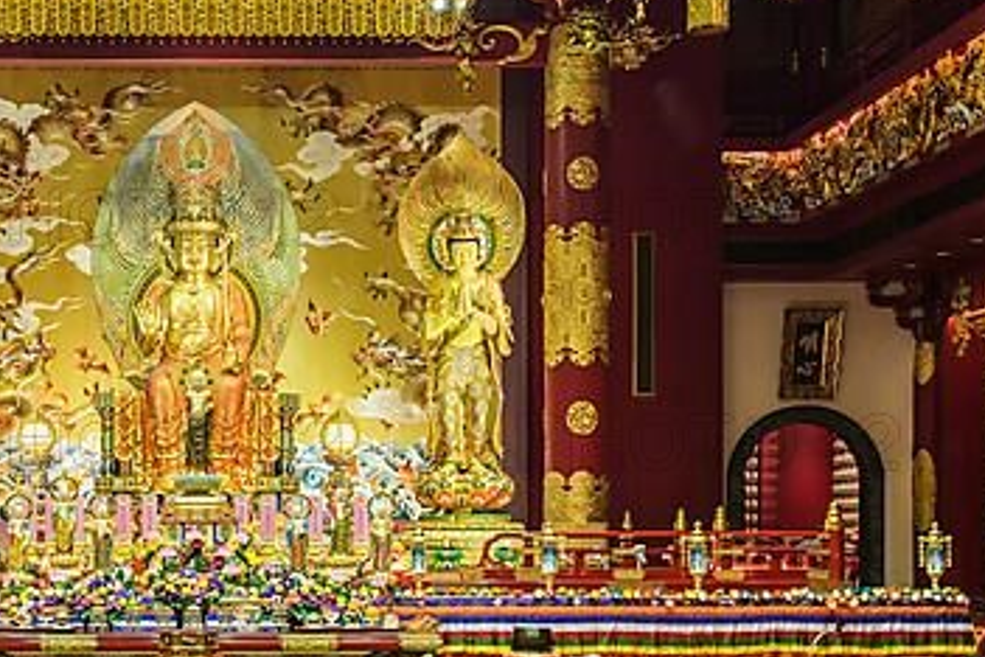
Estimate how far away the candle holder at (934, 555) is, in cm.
932.4
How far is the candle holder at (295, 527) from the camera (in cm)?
938.3
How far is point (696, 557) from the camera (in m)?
9.633
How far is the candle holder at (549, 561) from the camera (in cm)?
978.1
